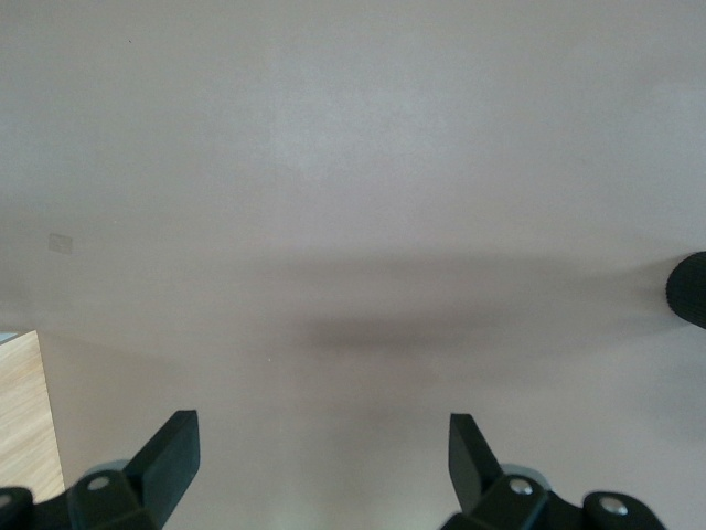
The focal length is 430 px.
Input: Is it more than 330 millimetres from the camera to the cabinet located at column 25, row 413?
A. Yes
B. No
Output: A
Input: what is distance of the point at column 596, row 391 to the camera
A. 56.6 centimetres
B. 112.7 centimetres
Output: A
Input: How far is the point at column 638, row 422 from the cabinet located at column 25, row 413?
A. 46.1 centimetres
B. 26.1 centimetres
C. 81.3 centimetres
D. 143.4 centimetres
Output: C
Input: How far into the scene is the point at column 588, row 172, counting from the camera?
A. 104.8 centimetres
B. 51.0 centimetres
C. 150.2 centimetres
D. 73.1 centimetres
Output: B
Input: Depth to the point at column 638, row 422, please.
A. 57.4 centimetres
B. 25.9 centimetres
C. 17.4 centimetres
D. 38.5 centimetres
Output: A
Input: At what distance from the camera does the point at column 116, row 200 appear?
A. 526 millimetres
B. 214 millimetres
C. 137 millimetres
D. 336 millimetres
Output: A
